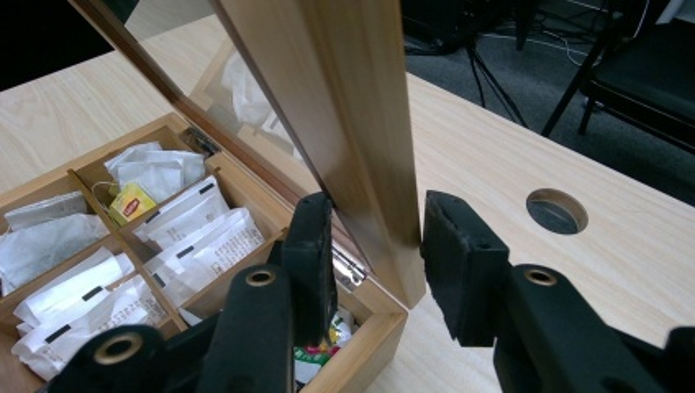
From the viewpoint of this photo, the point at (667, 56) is 85.0cm away.
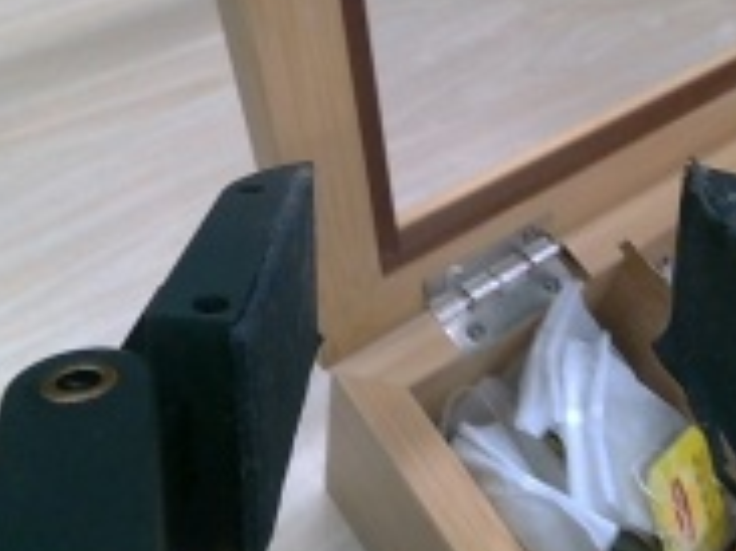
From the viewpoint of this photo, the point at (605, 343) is 19.7cm away.
